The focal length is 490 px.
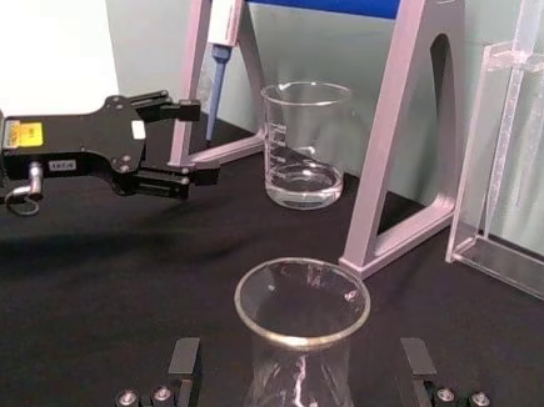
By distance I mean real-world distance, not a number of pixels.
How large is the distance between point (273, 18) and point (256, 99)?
0.105 metres

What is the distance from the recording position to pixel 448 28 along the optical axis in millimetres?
368

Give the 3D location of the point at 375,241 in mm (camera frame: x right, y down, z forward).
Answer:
(86, 32, 410)

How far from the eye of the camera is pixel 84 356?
13.18 inches

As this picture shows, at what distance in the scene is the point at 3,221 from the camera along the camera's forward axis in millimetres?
497

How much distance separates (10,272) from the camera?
1.376 feet

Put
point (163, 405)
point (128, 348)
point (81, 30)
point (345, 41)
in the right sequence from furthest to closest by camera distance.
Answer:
point (81, 30), point (345, 41), point (128, 348), point (163, 405)

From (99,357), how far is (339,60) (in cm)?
40.2

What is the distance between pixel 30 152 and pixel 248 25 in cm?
32.2

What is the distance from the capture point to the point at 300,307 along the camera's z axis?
0.625 feet

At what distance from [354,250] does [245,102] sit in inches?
14.81

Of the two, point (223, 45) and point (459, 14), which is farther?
point (223, 45)

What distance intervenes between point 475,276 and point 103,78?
2.927ft

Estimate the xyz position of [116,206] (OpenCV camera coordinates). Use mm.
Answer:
(-163, 3, 520)

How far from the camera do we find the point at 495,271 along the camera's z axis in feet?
1.345

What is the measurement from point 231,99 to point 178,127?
7.32 inches

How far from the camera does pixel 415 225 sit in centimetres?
45.7

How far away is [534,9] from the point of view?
33.1cm

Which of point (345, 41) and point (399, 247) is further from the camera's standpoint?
point (345, 41)

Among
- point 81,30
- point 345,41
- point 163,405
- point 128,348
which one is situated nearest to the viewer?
point 163,405

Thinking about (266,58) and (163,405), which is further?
(266,58)

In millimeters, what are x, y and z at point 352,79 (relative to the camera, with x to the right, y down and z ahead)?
(91, -142, 557)

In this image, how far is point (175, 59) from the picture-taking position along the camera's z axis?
84.9 centimetres
